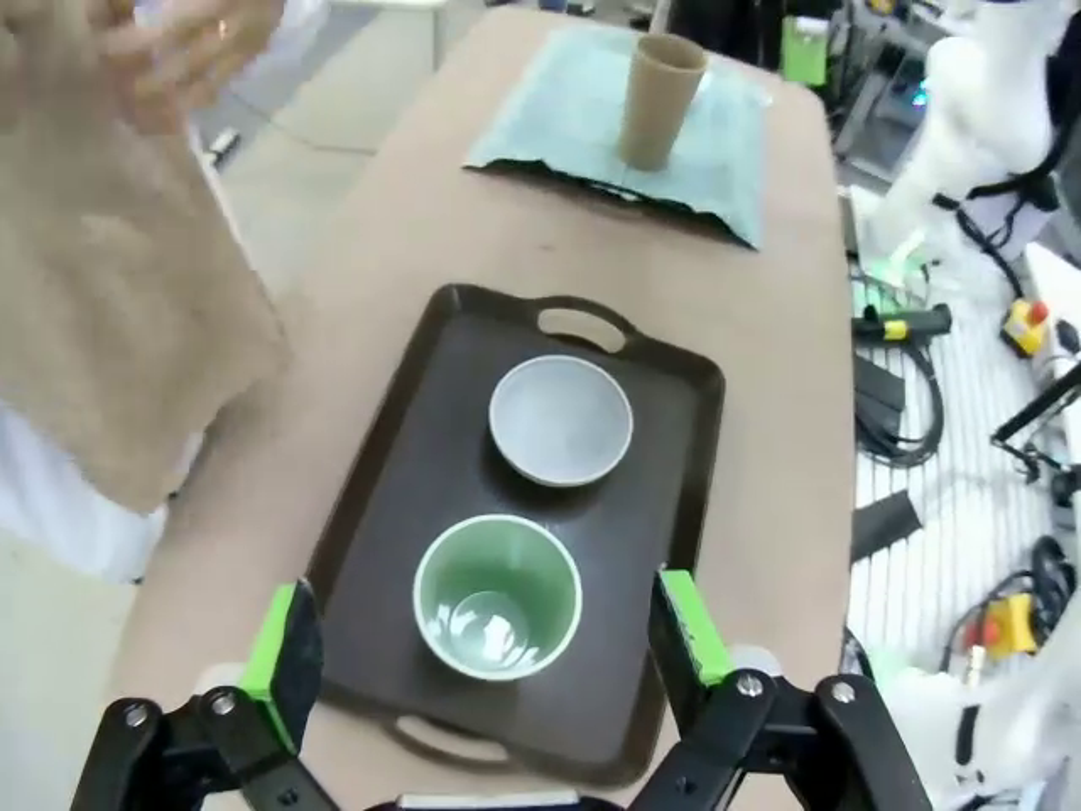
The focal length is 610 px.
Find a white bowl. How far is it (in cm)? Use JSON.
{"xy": [561, 418], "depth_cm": 52.5}
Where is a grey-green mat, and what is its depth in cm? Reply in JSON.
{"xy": [592, 102], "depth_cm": 77.1}
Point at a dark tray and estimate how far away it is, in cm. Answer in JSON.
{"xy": [406, 489], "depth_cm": 50.0}
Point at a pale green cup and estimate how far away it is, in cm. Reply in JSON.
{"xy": [499, 595], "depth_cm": 45.7}
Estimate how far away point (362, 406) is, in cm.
53.4
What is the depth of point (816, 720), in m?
0.089
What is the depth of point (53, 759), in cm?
101.6
